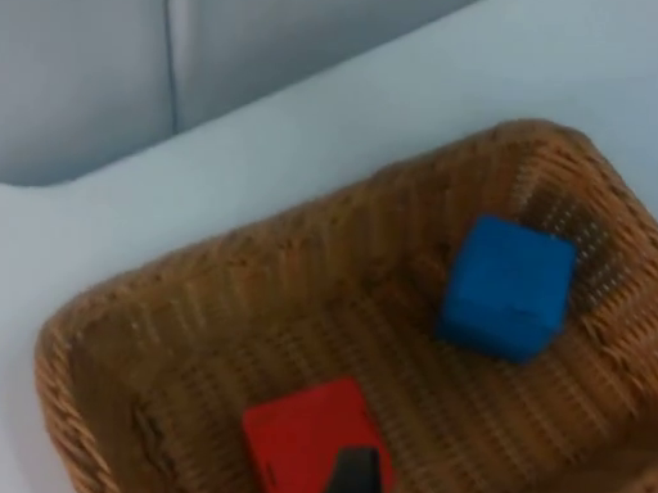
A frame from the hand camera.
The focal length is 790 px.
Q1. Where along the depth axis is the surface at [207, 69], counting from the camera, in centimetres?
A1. 48.5

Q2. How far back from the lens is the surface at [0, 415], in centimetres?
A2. 37.1

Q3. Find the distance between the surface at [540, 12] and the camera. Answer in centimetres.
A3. 55.9

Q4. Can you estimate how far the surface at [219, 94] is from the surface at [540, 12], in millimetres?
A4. 233

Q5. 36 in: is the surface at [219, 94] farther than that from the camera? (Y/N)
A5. N

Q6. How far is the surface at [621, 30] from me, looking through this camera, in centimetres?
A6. 56.0

